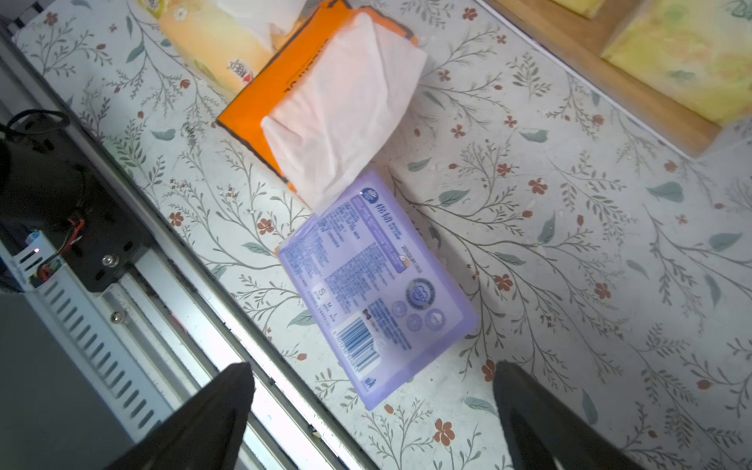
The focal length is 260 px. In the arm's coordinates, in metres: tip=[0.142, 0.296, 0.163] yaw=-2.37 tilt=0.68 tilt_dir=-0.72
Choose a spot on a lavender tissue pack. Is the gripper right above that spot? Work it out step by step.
Lavender tissue pack: pixel (390, 307)
Where the gripper would land: (382, 337)
Error right in the picture ≈ 0.006 m
Error up in the picture ≈ 0.019 m
Picture right, in the arm's axes = (cos(yaw), sin(yaw)) = (cos(-2.37), sin(-2.37)) = (-0.717, -0.697)
Picture up, in the arm's axes = (-sin(yaw), cos(yaw)) = (0.697, -0.717)
Move = error right * picture right + error up * picture up = 0.006 * (-0.717, -0.697) + 0.019 * (0.697, -0.717) = (0.009, -0.018) m
New position = tip + move = (0.142, 0.296) + (0.009, -0.018) = (0.151, 0.278) m
Distance to move = sqrt(0.009^2 + (-0.018)^2) = 0.02012 m
Lined up (within 0.02 m)? 0.02012 >= 0.02, so no
